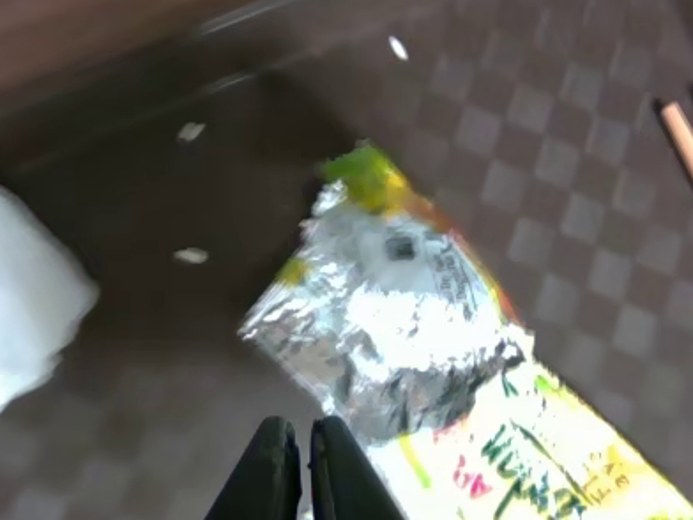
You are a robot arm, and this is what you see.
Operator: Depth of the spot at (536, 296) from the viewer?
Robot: 16.7 cm
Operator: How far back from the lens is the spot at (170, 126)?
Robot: 15.6 cm
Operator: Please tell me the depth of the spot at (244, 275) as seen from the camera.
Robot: 15.5 cm
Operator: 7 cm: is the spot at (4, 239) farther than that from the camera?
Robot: Yes
